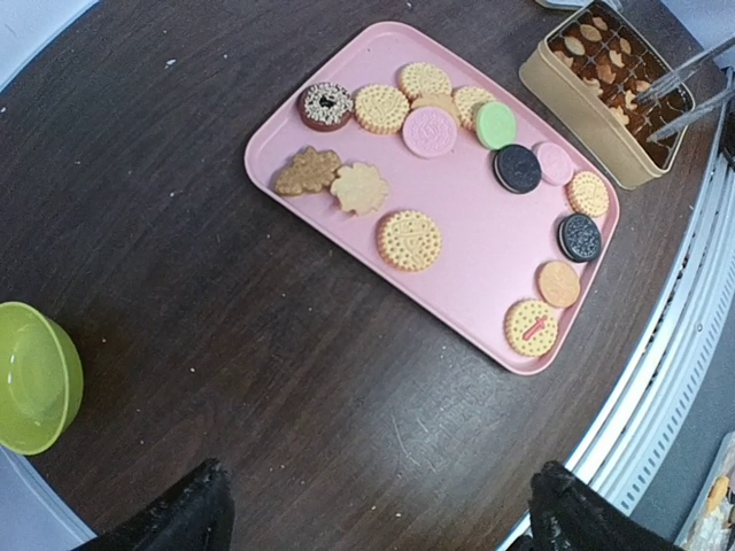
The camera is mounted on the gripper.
Would you agree or disagree with calling it a mistake to say the black cookie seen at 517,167 is left of the gripper from the camera's view?
Agree.
If you read the photo like a line of Hebrew text, does the pink tray seen at 498,234 come before or after the middle?
Before.
